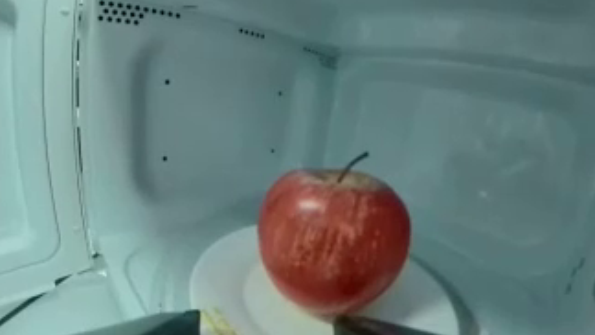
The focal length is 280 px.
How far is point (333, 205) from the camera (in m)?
0.112
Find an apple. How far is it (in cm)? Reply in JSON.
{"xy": [333, 231], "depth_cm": 10.9}
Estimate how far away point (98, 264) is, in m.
0.202
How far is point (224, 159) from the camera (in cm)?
25.6
